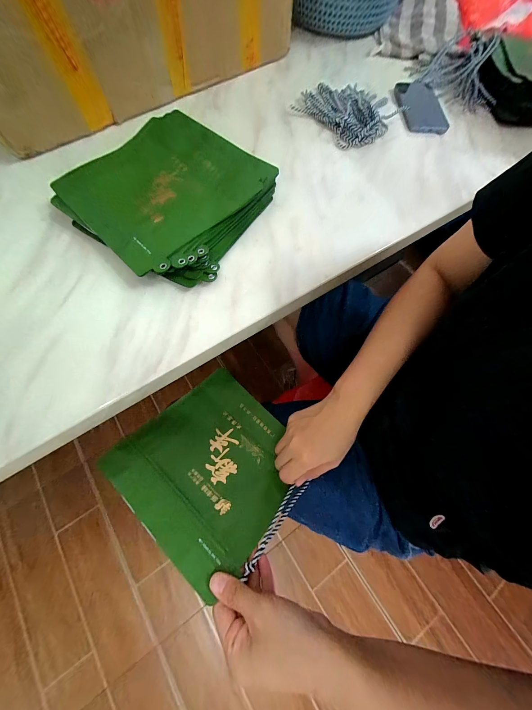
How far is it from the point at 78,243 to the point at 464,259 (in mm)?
462

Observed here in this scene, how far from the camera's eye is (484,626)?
0.769m

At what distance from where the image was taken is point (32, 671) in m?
0.697

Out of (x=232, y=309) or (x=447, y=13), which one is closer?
(x=232, y=309)

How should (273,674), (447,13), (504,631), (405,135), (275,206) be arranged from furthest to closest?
1. (504,631)
2. (447,13)
3. (405,135)
4. (275,206)
5. (273,674)

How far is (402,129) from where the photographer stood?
469 millimetres

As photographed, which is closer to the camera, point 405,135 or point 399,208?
point 399,208

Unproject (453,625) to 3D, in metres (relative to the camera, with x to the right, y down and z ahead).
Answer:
(0.569, 0.824, 0.766)

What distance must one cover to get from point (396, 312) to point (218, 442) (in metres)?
0.291

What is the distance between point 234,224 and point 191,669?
124.6 centimetres

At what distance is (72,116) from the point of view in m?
0.382

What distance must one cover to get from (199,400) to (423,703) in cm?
33.8

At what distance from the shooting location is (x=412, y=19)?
22.65 inches

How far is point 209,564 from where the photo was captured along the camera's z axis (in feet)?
0.842

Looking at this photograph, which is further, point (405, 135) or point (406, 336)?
point (405, 135)

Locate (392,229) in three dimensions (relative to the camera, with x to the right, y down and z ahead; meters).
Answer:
(0.182, -0.181, 0.362)

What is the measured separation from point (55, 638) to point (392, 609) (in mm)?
1004

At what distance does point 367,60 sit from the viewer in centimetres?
55.2

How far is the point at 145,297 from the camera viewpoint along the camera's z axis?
0.994 ft

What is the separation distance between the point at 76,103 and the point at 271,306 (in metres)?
0.430

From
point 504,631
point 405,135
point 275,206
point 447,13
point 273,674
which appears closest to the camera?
point 273,674

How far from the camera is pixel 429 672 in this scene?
200 millimetres

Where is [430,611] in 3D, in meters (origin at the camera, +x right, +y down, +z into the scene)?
(0.522, 0.811, 0.796)
